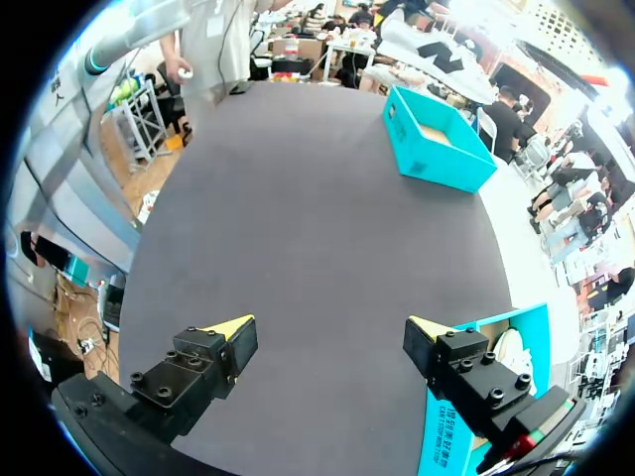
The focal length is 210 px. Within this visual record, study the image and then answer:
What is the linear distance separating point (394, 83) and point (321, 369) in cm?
250.9

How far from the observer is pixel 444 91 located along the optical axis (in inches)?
120.34

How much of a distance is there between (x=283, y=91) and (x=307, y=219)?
0.661 metres

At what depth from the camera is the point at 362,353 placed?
0.325 metres

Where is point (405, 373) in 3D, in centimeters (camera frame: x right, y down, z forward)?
(13.5, 23.9, 31.5)

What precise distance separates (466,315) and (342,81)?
9.377 ft

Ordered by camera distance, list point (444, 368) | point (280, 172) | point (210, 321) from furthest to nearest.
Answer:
1. point (280, 172)
2. point (210, 321)
3. point (444, 368)

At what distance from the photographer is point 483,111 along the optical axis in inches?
51.76

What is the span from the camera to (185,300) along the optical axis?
308 millimetres

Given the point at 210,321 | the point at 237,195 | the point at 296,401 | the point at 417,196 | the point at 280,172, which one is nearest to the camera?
the point at 296,401

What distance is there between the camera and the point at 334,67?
6.935ft

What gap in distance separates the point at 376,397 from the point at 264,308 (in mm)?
255

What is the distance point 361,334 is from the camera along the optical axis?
1.117ft

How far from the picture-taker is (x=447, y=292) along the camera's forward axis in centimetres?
40.2

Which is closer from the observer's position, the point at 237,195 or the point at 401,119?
the point at 237,195

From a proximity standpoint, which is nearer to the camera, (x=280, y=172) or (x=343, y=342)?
(x=343, y=342)

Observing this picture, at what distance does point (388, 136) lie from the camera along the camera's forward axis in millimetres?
621

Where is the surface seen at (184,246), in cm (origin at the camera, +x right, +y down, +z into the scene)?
(-30.4, 0.5, 35.2)

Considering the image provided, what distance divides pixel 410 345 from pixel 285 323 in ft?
0.888

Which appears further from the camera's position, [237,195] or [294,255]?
[237,195]

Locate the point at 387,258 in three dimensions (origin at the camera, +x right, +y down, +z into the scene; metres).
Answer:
(0.113, 0.029, 0.415)

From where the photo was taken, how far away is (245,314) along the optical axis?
32.3 cm
